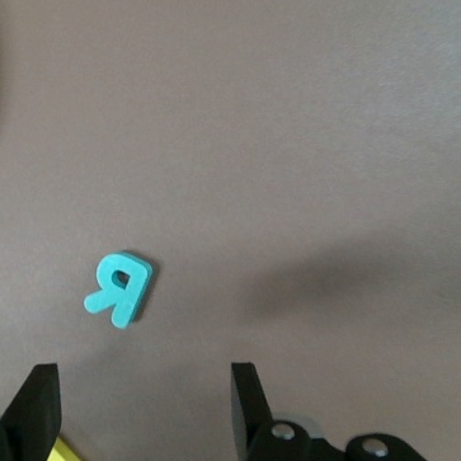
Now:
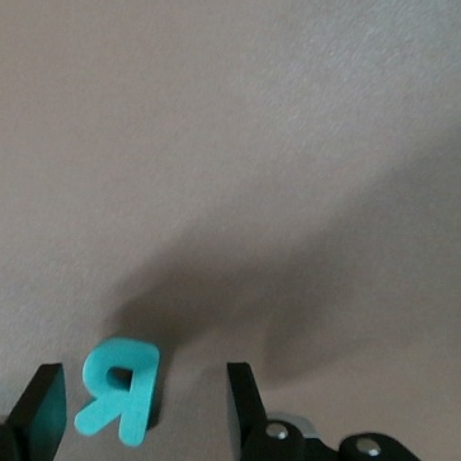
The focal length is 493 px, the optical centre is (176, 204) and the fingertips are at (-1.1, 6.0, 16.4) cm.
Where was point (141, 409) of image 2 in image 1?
[130, 304]
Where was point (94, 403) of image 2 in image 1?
[100, 291]
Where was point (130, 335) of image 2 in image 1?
[133, 253]
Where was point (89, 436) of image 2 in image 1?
[92, 314]
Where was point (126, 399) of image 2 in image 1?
[122, 294]
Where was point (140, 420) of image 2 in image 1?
[128, 312]
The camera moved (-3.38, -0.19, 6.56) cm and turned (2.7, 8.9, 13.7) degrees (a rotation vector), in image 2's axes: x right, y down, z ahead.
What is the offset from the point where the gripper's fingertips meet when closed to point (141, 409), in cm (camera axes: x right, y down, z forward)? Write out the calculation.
Match in image 1: (130, 304)
Lens distortion: small
With the camera's turn undone = (130, 304) rotated by (-2.7, -8.9, -13.7) degrees = (80, 349)
Shift in x = 80 - 141 = -61 px
Pixels from centre = 80 - 176 = -96 px
Depth = (focal length × move right - pixels from centre × move ahead) / shift = (493 × (-3.38) - (-96) × 6.56) / (-61) = (-1666.34 - (-629.76)) / (-61) = -1036.58 / (-61) = 17.0 cm
Right of the camera = (x - centre x) × depth / focal length = (141 - 176) × 17.0 / 493 = -1.2 cm
Down from the camera = (y - centre y) × depth / focal length = (409 - 204) × 17.0 / 493 = 7.1 cm
Offset = (right, down, depth) - fingertips = (-1.2, 7.1, 17.0) - (-1.1, 6.0, 16.4) = (-0.1, 1.1, 0.6) cm
Between the fingers? maybe
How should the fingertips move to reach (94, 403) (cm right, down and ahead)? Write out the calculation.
Match in image 1: (100, 291)
Lens distortion: small
With the camera's turn undone = (100, 291) rotated by (-2.7, -8.9, -13.7) degrees = (46, 344)
Shift in y = 344 - 403 = -59 px
Pixels from centre = 344 - 204 = 140 px
Depth = (focal length × move down - pixels from centre × move ahead) / shift = (493 × (-0.19) - 140 × 6.56) / (-59) = (-93.67 - 918.4) / (-59) = -1012.07 / (-59) = 17.2 cm
Right of the camera = (x - centre x) × depth / focal length = (94 - 176) × 17.2 / 493 = -2.9 cm
Down from the camera = (y - centre y) × depth / focal length = (403 - 204) × 17.2 / 493 = 6.9 cm
Offset = (right, down, depth) - fingertips = (-2.9, 6.9, 17.2) - (-1.1, 6.0, 16.4) = (-1.8, 0.9, 0.8) cm
Between the fingers? maybe
